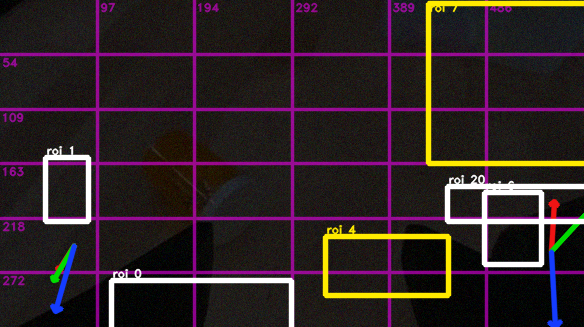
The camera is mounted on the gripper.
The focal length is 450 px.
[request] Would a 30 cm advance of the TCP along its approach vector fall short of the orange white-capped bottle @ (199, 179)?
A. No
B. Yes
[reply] A
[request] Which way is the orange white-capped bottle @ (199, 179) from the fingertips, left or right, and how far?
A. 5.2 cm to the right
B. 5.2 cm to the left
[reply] B
